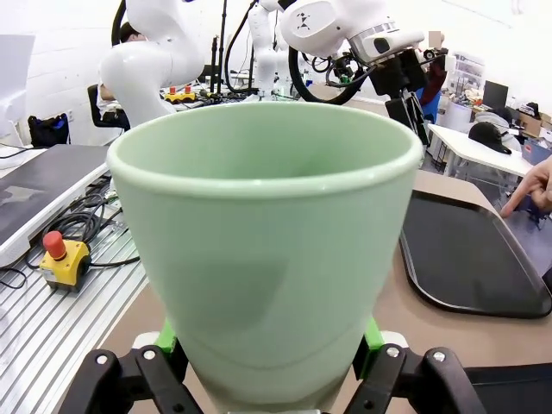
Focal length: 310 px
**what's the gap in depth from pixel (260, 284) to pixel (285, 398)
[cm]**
3.1

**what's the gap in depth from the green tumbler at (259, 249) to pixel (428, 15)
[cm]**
340.5

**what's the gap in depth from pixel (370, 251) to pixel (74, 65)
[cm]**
250.0

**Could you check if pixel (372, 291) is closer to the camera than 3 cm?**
No.

